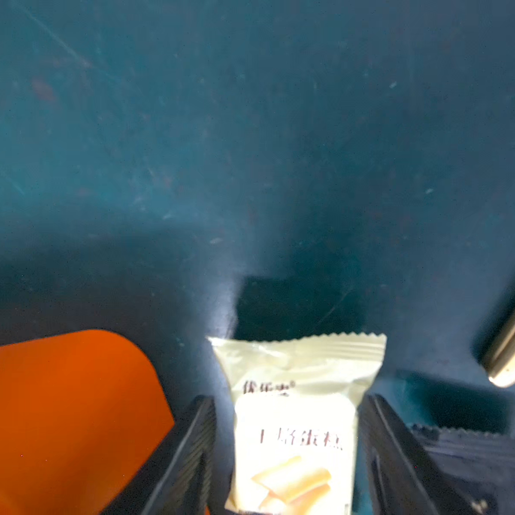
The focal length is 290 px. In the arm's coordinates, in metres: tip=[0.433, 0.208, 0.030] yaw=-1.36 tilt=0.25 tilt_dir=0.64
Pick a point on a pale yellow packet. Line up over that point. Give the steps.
Pale yellow packet: at (294, 446)
Spot straight below the gripper: (290, 420)
Offset right in the picture: about 0.002 m
Offset up in the picture: about -0.010 m
Picture right, in the arm's axes = (cos(yaw), sin(yaw)) = (cos(-1.36), sin(-1.36)) = (0.209, -0.978)
Picture up, in the arm's axes = (-sin(yaw), cos(yaw)) = (0.978, 0.209)
Move = offset right * picture right + offset up * picture up = 0.002 * (0.209, -0.978) + (-0.010) * (0.978, 0.209) = (-0.009, -0.004) m
New position = tip + move = (0.433, 0.208) + (-0.009, -0.004) = (0.424, 0.204) m
Length of the move = sqrt((-0.009)^2 + (-0.004)^2) = 0.010 m
Lined up already (within 0.02 m)? 0.010 < 0.02, so yes
